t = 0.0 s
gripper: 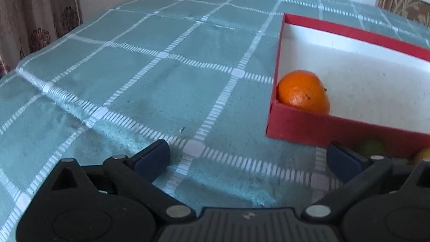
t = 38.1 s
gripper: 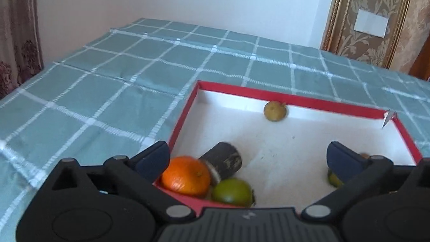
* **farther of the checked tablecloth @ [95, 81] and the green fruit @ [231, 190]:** the checked tablecloth
